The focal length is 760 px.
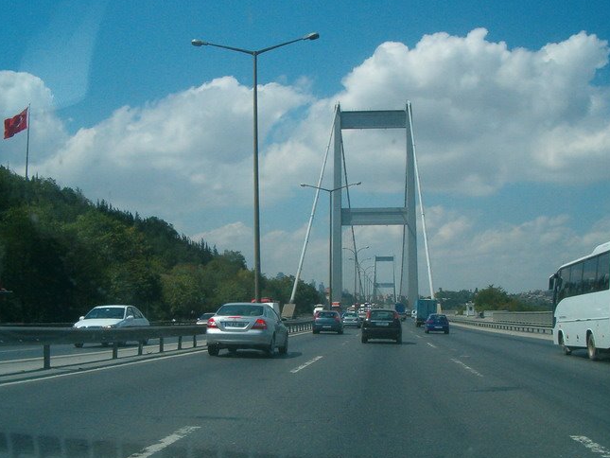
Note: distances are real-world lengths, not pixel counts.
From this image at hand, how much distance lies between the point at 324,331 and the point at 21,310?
18.8 m

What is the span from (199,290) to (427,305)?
77.3ft

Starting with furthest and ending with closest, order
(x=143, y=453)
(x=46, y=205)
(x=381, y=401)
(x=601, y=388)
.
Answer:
1. (x=46, y=205)
2. (x=601, y=388)
3. (x=381, y=401)
4. (x=143, y=453)

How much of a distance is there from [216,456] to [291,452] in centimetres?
81

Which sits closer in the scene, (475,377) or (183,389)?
(183,389)

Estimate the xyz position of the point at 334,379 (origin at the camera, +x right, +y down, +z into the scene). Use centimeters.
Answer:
(60, 311, 1571)

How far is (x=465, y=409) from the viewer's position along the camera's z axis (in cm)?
1157

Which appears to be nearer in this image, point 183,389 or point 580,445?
point 580,445

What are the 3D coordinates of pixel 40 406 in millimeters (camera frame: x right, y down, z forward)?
(-3761, 2519, 10766)

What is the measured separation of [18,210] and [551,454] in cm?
5057

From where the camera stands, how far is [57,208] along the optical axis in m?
71.5

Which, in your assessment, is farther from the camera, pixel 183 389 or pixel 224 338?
pixel 224 338

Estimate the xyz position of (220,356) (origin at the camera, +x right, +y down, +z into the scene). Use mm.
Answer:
(-2405, 3635, 21729)

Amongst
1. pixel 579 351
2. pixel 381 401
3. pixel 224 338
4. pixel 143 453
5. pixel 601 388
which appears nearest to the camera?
pixel 143 453

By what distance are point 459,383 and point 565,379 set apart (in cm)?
289

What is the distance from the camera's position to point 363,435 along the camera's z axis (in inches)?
355

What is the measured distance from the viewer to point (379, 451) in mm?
8050

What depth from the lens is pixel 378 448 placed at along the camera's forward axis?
825 cm

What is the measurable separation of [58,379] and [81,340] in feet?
13.6

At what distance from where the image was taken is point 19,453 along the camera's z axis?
764 centimetres

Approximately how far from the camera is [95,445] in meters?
8.14

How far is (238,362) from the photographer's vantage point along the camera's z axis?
19.5 m

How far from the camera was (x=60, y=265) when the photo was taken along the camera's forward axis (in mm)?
50212
